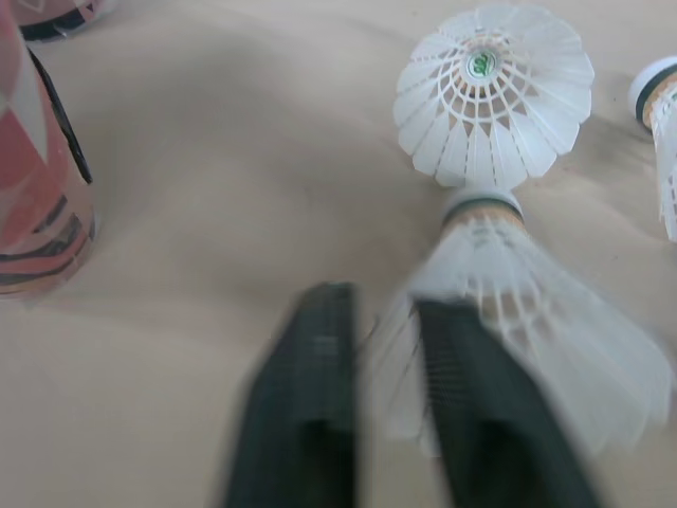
Of the white shuttlecock seen at (528, 319) and point (547, 180), which has the smaller depth? -> the white shuttlecock seen at (528, 319)
hey which is further back, point (341, 206) or point (512, 215) -> point (341, 206)
How far is point (472, 93) from me, looking through this camera, in meters? -> approximately 0.165m
Depth estimate for point (77, 266), please. Measure in meters. -> approximately 0.157m
Tell me how far into the scene point (577, 259) sits, measured from the camera. Measure in meters. -> approximately 0.159m
Camera-to-point (541, 231) range, in meters? -> approximately 0.169m
